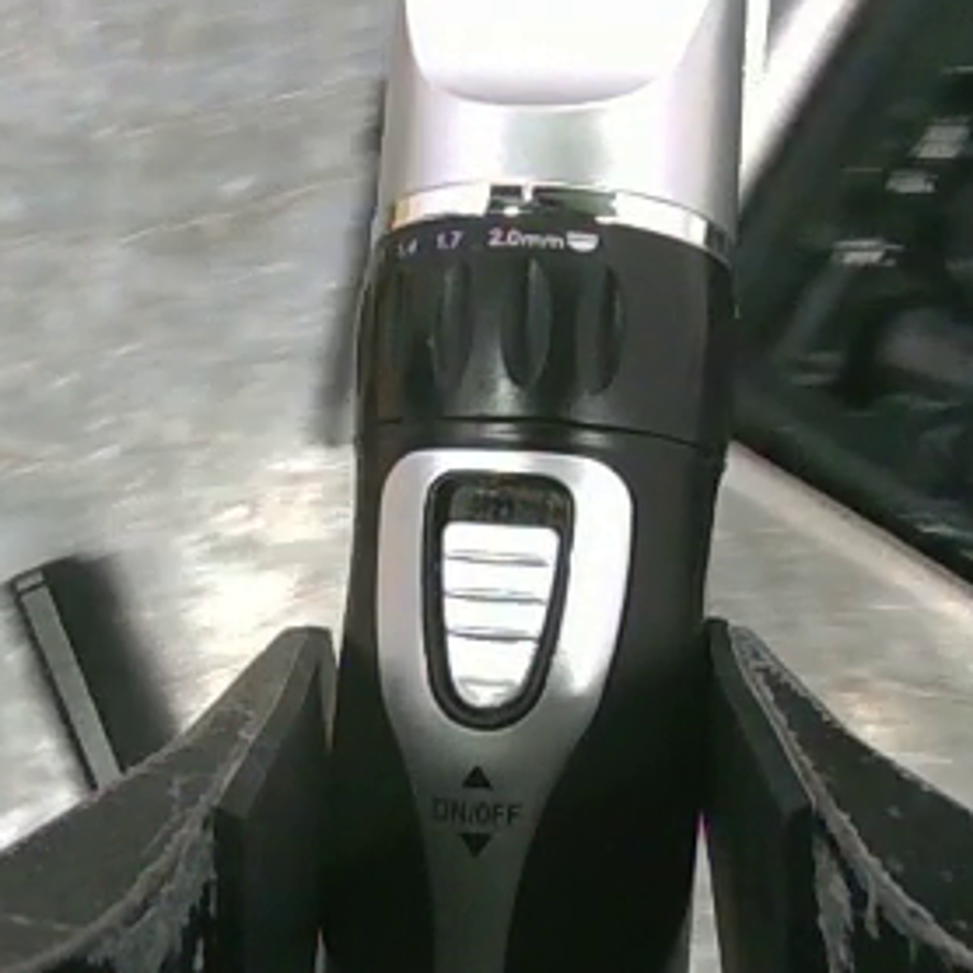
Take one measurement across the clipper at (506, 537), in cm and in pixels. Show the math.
Actual size ~ 3.4 cm
Opposite edges: (355, 526), (704, 552)
Size in the image = sqrt((704 - 355)**2 + (552 - 526)**2) = 350 px
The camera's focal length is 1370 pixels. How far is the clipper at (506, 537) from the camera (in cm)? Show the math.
Distance from the camera = focal length * actual size / size in the image = 1370 * 3.4 / 350 = 13.3 cm
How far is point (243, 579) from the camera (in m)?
0.289
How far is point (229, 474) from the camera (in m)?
0.291
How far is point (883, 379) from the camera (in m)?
0.231
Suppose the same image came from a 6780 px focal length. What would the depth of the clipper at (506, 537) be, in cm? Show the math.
Distance from the camera = focal length * actual size / size in the image = 6780 * 3.4 / 350 = 65.9 cm
